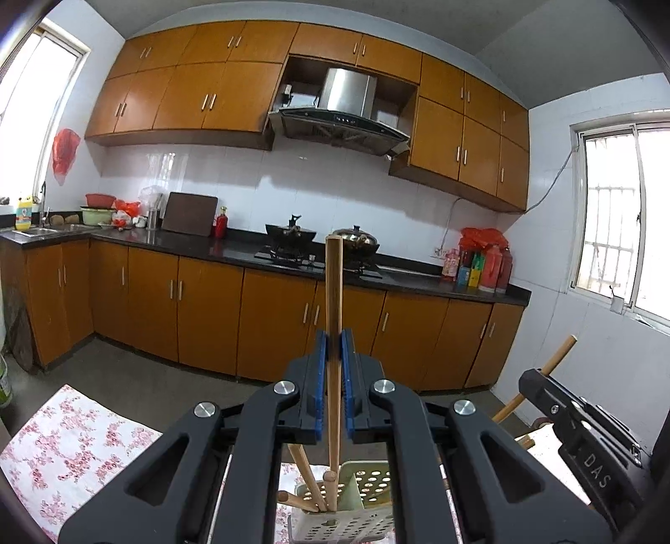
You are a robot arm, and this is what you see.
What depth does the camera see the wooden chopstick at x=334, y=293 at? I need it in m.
0.11 m.
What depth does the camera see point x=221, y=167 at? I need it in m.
1.67 m.
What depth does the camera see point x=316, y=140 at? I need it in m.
1.69 m.
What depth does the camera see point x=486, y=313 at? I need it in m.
1.51 m.
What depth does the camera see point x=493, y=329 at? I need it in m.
1.54 m.
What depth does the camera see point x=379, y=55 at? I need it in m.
1.29 m.
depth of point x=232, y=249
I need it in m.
1.46 m.
